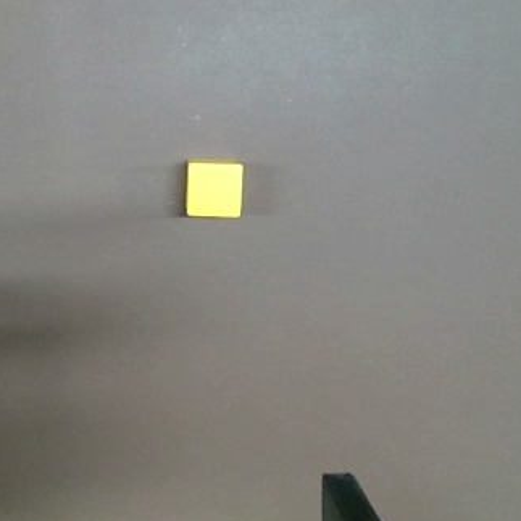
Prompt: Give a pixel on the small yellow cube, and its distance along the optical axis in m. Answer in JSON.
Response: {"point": [216, 189], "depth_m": 0.593}

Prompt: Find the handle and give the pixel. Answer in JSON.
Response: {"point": null}

